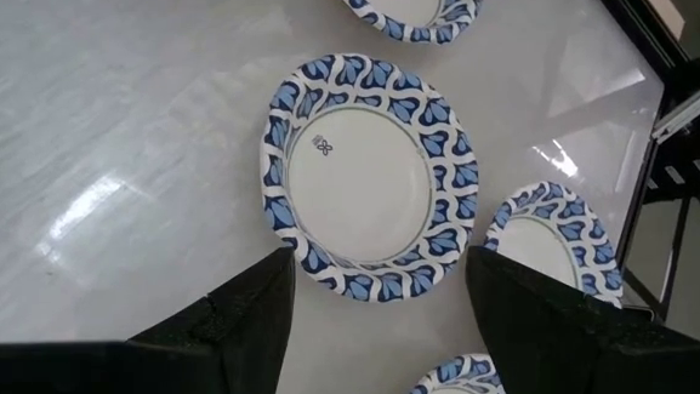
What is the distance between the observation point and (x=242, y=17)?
12.17 inches

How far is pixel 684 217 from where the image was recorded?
2169 mm

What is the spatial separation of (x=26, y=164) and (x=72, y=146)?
2.6 centimetres

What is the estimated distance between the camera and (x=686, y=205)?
2210 mm

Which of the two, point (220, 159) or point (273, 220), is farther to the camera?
point (220, 159)

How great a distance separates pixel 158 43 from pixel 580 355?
1.003 feet

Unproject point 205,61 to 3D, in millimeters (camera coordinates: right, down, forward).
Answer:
(-107, -101, 289)

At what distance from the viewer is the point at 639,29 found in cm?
59.1

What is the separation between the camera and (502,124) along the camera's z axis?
16.78 inches

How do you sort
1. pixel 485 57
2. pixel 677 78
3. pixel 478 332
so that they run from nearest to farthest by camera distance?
pixel 478 332, pixel 485 57, pixel 677 78

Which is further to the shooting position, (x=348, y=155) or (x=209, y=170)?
(x=348, y=155)

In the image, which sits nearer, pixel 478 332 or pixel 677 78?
pixel 478 332

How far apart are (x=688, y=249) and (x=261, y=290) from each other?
275.3 centimetres

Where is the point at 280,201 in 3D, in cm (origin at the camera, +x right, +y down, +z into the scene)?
(-4.4, 0.3, 25.1)

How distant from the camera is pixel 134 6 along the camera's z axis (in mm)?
272

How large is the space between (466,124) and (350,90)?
0.147 metres

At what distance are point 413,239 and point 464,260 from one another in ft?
0.200

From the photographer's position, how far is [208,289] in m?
0.261

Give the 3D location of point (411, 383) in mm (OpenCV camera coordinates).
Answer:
(50, 151, 317)

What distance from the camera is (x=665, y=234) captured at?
203.1 cm

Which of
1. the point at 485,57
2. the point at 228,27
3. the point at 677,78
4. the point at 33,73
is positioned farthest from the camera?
the point at 677,78

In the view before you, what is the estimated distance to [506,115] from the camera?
0.433 m

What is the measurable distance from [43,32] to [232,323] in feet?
0.918
